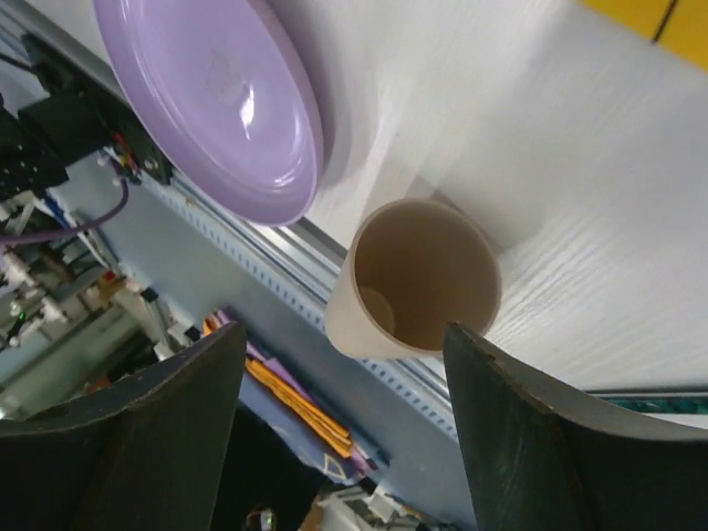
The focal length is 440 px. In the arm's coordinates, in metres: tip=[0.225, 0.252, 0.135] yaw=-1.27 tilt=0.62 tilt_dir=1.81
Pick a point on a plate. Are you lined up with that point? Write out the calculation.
Plate: pixel (210, 72)
Going straight down, the gripper lands at: (485, 164)
Gap right in the picture ≈ -0.201 m
Gap up in the picture ≈ -0.007 m (measured in the arm's xy plane; from this camera angle, the point appears above the landing spot)
Picture right, in the arm's axes = (cos(yaw), sin(yaw)) = (cos(-1.27), sin(-1.27)) = (0.296, -0.955)
Picture up, in the arm's axes = (-sin(yaw), cos(yaw)) = (0.955, 0.296)
Move = gap right · picture right + gap up · picture up = -0.201 · (0.296, -0.955) + (-0.007) · (0.955, 0.296) = (-0.066, 0.190) m
New position = tip + move = (0.225, 0.252) + (-0.066, 0.190) = (0.159, 0.442) m
Length of the move = √((-0.066)² + 0.190²) = 0.201 m
Lined up (within 0.02 m)? 0.201 ≥ 0.02, so no
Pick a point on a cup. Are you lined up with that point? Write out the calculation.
Cup: pixel (422, 268)
Going straight down, the gripper lands at: (485, 164)
Gap right in the picture ≈ -0.019 m
Gap up in the picture ≈ -0.082 m
Picture right, in the arm's axes = (cos(yaw), sin(yaw)) = (cos(-1.27), sin(-1.27)) = (0.296, -0.955)
Picture up, in the arm's axes = (-sin(yaw), cos(yaw)) = (0.955, 0.296)
Move = gap right · picture right + gap up · picture up = -0.019 · (0.296, -0.955) + (-0.082) · (0.955, 0.296) = (-0.084, -0.006) m
New position = tip + move = (0.225, 0.252) + (-0.084, -0.006) = (0.141, 0.246) m
Length of the move = √((-0.084)² + (-0.006)²) = 0.084 m
Lined up (within 0.02 m)? 0.084 ≥ 0.02, so no
